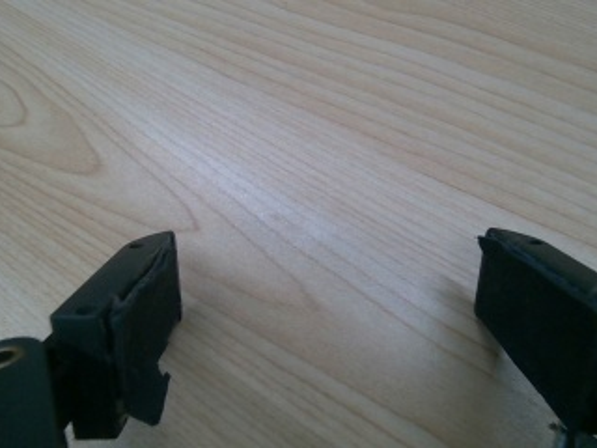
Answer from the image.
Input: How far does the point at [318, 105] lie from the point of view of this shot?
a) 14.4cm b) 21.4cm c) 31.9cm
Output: a) 14.4cm
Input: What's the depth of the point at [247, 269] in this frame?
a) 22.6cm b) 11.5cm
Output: b) 11.5cm
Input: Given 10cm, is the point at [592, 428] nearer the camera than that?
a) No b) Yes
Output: b) Yes
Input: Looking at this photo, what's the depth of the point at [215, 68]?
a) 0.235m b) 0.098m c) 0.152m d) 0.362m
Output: c) 0.152m
